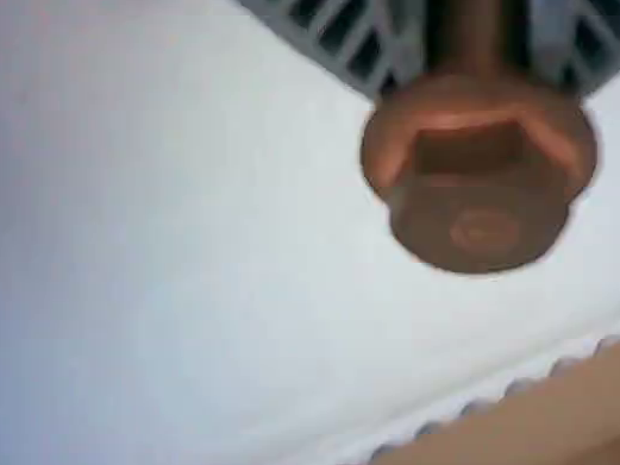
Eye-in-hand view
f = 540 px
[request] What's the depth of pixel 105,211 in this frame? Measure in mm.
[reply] 333 mm.
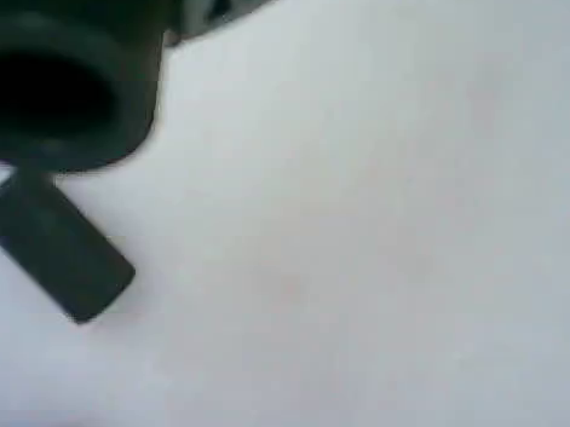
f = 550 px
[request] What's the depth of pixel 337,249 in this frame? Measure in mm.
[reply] 290 mm.
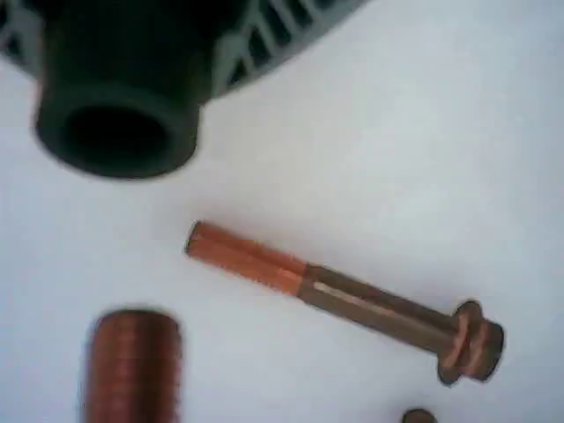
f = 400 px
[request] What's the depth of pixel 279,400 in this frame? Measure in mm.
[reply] 186 mm.
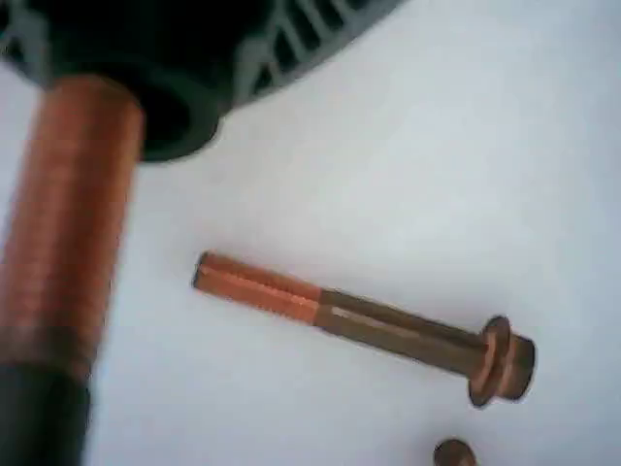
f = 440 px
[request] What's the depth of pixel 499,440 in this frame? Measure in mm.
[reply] 180 mm.
